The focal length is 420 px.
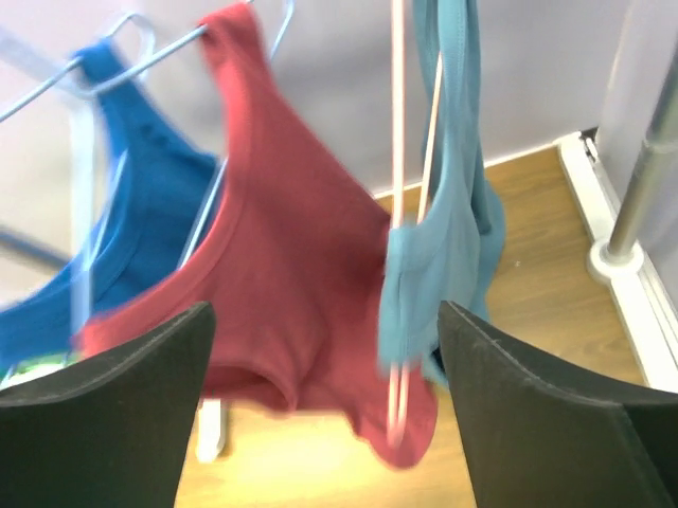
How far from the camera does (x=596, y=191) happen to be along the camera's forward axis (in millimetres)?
542

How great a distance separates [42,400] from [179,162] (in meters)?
0.40

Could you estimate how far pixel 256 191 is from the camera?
0.35m

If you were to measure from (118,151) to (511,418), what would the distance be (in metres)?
0.40

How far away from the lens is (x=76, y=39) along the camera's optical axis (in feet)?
1.38

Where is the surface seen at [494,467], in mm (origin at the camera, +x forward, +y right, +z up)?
(97, 36, -50)

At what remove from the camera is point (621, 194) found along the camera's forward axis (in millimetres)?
541

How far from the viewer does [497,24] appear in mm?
442

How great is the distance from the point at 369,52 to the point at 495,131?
0.758 ft

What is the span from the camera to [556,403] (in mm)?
68

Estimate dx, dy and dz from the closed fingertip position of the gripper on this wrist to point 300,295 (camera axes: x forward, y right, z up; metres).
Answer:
(0.288, -0.037, -0.022)

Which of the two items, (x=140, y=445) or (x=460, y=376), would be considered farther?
(x=460, y=376)

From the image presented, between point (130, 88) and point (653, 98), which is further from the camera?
point (653, 98)

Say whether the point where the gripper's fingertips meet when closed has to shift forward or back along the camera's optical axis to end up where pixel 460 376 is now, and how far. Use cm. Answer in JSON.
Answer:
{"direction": "back", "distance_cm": 2.5}

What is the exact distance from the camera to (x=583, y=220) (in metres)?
0.55

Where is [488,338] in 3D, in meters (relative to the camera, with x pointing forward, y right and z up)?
(0.105, 0.037, -0.021)

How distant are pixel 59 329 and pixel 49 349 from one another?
0.01m

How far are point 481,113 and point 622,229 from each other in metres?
0.23

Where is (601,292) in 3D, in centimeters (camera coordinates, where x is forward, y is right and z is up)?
(51.0, 32.1, -4.5)

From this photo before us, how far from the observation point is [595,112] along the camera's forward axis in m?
0.57

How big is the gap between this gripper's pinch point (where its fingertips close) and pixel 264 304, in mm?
243

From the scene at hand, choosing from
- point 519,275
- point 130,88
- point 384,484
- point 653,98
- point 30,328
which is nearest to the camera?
point 30,328

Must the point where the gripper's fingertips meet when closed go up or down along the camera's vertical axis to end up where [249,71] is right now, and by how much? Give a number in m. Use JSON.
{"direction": "up", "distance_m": 0.163}

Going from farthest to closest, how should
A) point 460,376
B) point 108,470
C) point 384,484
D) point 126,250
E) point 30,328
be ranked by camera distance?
point 384,484
point 126,250
point 30,328
point 460,376
point 108,470

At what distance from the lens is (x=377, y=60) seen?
471 millimetres

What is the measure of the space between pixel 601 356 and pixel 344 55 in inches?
17.99
